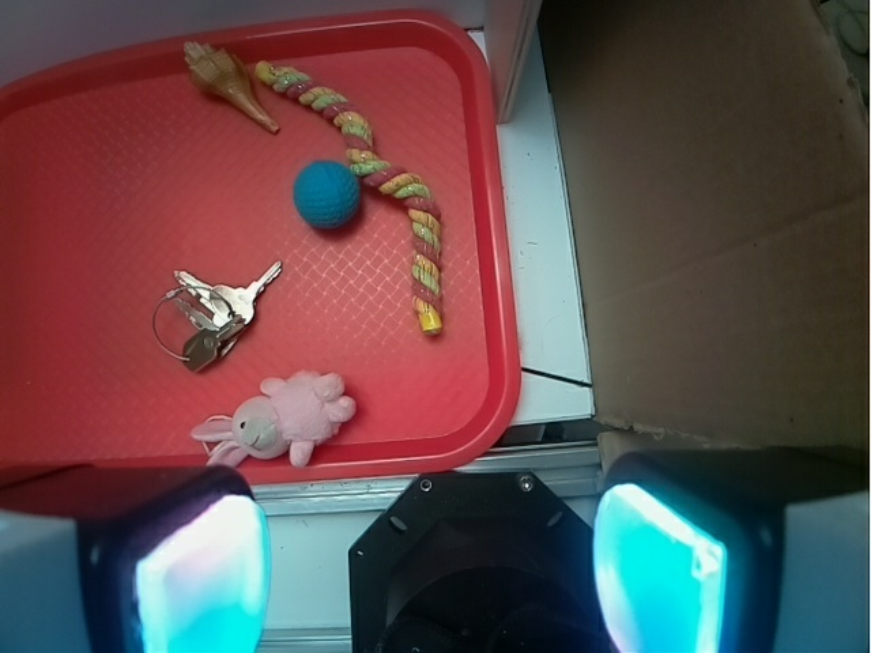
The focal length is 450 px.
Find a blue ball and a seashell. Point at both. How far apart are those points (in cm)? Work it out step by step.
Blue ball: pixel (328, 193), depth: about 26.5 cm
Seashell: pixel (229, 79), depth: about 29.1 cm
Gap across the image: about 11.5 cm
Depth gap = 29.1 - 26.5 = 2.6 cm
Straight-line distance = sqrt(gap across the image^2 + depth gap^2) = sqrt(11.5^2 + 2.6^2) = 11.8 cm
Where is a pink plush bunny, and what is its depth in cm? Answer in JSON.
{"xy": [286, 419], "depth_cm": 26.7}
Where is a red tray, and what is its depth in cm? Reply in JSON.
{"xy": [82, 204], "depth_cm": 30.5}
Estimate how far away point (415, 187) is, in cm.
27.6
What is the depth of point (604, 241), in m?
0.247
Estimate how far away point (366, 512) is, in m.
0.283
